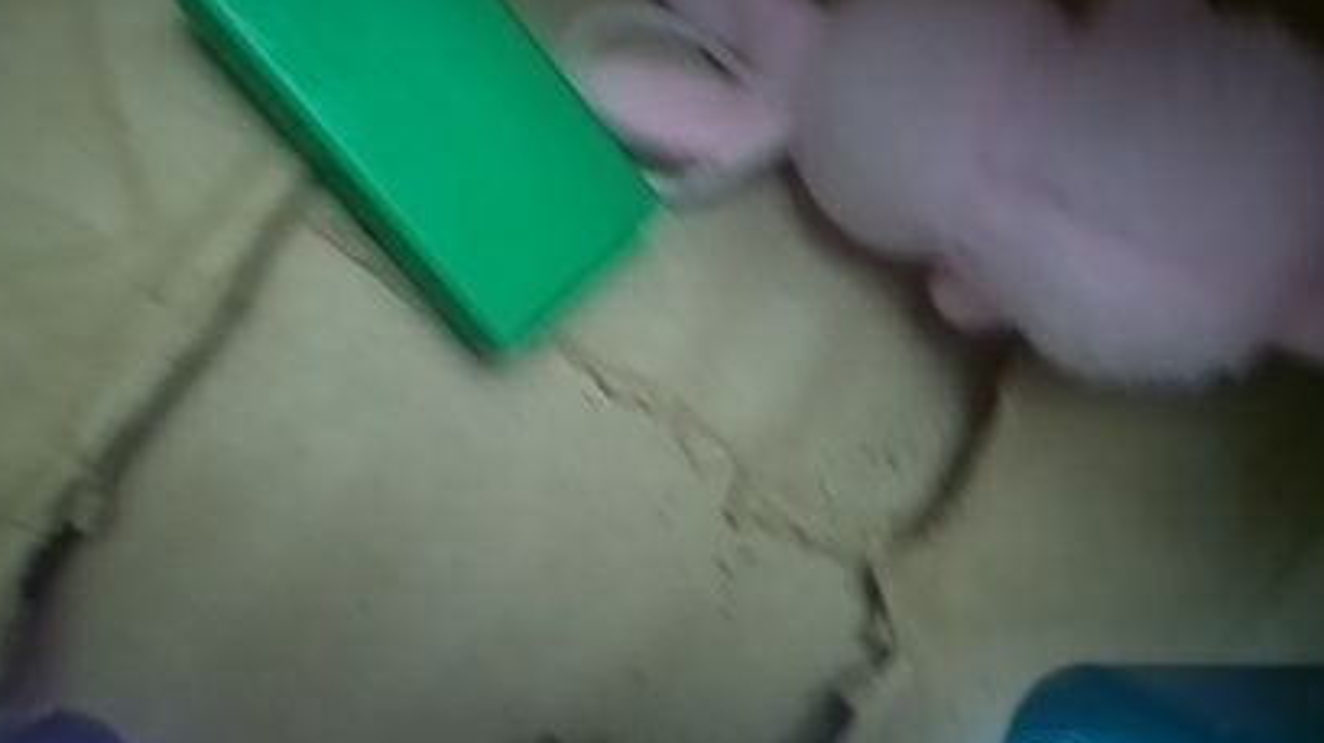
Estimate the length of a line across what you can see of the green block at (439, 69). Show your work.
Actual size ≈ 3.2 cm
Opposite edges: (320, 166), (511, 11)
Apparent size = √((511 − 320)² + (166 − 11)²) = 246 px
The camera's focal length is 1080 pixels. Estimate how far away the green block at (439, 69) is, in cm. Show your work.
Depth = focal length × actual size / apparent size = 1080 × 3.2 / 246 = 14.0 cm
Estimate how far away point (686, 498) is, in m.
0.155
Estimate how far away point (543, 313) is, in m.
0.139
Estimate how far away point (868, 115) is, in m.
0.135
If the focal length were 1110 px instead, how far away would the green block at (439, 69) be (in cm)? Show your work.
Depth = focal length × actual size / apparent size = 1110 × 3.2 / 246 = 14.4 cm
